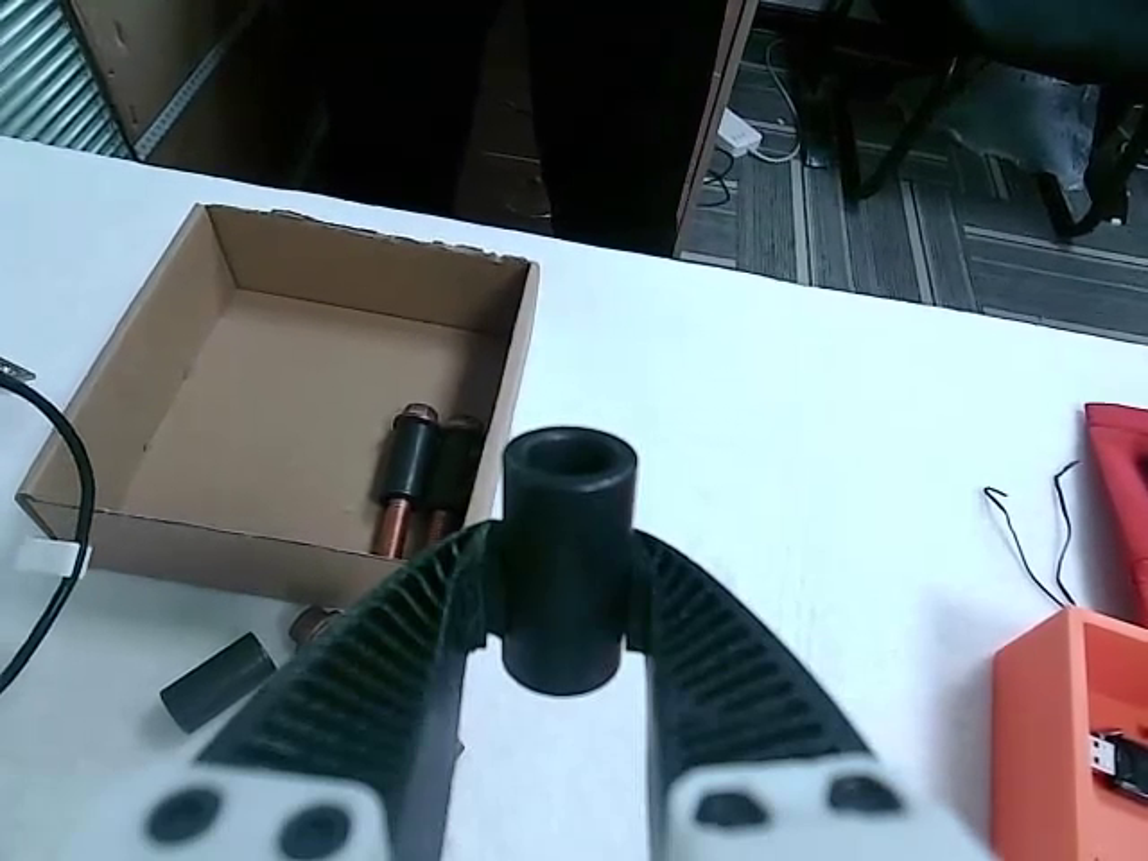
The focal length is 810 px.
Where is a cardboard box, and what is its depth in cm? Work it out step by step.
Pixel: (237, 404)
Edge pixels: (255, 593), (327, 225)
Span in the image = √((327 − 255)² + (593 − 225)²) = 375 px
Physical span ≈ 15.8 cm
Distance = focal length × physical span ÷ span in the image = 810 × 15.8 ÷ 375 = 34.1 cm
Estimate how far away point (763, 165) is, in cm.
149.6
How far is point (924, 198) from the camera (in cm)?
149.9
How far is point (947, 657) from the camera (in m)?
0.32
